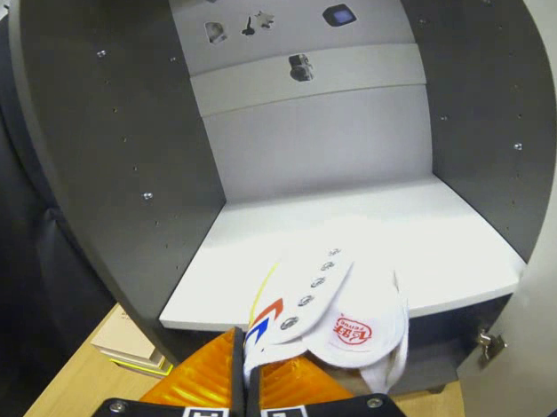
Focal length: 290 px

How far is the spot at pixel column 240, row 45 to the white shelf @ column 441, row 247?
About 38.4 cm apart.
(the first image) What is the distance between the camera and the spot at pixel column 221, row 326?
Roughly 21.6 cm from the viewpoint.
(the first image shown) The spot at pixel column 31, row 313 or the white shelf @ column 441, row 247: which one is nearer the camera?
The white shelf @ column 441, row 247 is closer to the camera.
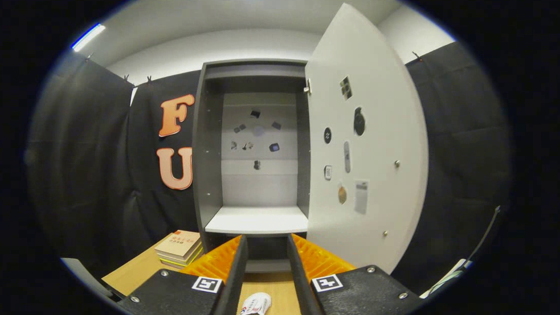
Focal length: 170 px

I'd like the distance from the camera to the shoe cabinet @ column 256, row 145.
The depth is 72.2 cm.
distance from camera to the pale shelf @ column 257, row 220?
The pale shelf @ column 257, row 220 sits about 51.9 cm away.
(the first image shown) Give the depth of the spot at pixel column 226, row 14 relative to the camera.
Close to 32.6 cm.
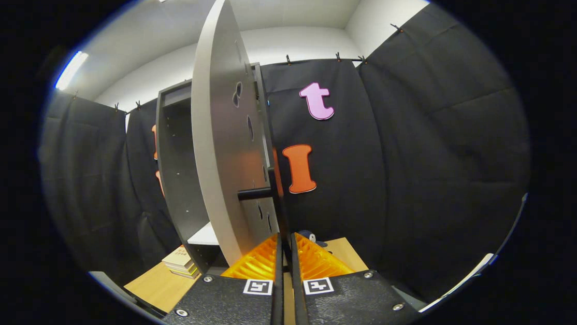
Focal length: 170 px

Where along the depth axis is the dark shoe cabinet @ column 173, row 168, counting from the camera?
It's 49.4 cm away.
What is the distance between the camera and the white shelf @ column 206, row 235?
I'd say 47.9 cm.
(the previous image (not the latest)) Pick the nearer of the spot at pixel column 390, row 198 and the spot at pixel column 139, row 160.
The spot at pixel column 390, row 198, it seems.
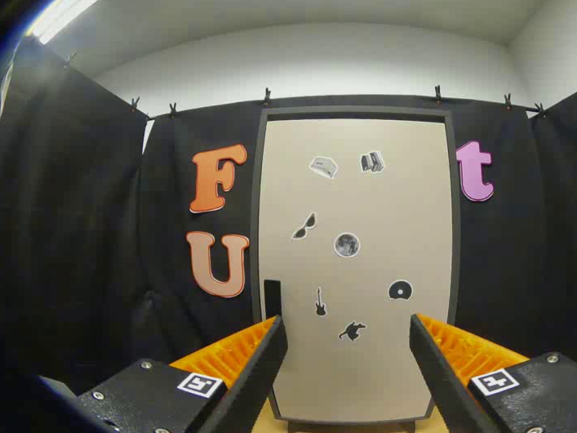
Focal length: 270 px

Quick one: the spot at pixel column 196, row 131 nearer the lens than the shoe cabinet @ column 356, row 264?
No
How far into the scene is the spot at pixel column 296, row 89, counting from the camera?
I'd say 135.2 cm.
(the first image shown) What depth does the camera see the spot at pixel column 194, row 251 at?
32.1 cm, roughly.
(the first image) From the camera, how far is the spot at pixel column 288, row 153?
Its depth is about 42.3 cm.
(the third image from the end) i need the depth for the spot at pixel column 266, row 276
50.5 cm or so.
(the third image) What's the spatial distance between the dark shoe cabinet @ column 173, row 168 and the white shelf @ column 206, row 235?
I'd say 28.8 cm.
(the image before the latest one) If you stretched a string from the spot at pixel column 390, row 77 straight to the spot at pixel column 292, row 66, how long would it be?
roughly 64.3 cm
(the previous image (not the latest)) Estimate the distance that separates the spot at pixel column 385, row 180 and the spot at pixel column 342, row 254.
Looks like 54.9 cm.
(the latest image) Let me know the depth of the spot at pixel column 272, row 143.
That's 47.8 cm.
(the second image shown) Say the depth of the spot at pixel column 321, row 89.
Its depth is about 41.0 cm.
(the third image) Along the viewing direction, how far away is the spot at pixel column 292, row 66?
Maybe 95.8 cm.
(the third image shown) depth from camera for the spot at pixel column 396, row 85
Close to 77.5 cm.
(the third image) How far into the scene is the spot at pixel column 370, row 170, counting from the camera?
91.5 cm.
